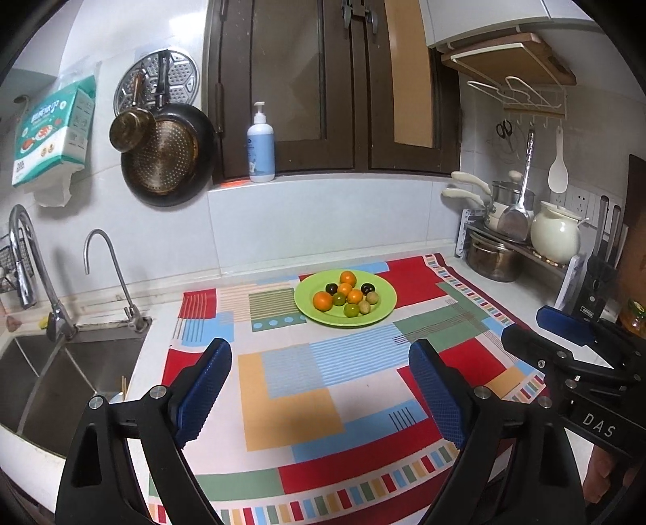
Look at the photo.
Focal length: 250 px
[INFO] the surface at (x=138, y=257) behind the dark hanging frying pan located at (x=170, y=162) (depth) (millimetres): 98
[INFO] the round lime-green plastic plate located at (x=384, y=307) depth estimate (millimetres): 489
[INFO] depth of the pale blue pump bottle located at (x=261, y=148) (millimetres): 475
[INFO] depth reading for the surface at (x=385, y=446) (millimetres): 244
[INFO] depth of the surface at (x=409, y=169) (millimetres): 655
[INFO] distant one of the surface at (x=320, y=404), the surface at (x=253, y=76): surface at (x=253, y=76)
